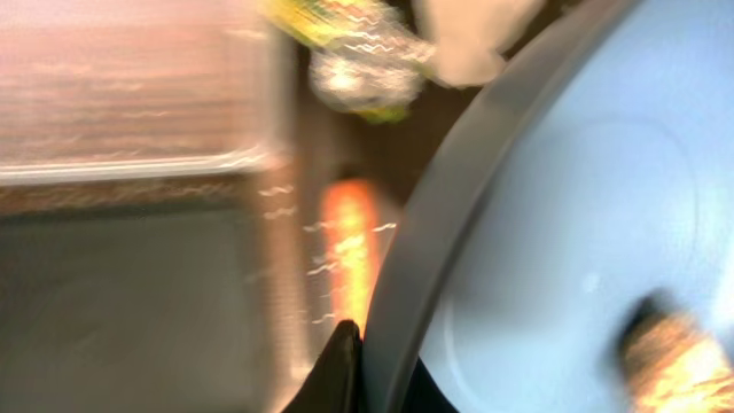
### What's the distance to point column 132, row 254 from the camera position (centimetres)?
27.4 cm

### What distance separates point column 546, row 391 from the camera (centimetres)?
12.8 cm

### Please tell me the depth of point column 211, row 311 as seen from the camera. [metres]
0.275 m

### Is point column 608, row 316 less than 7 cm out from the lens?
no

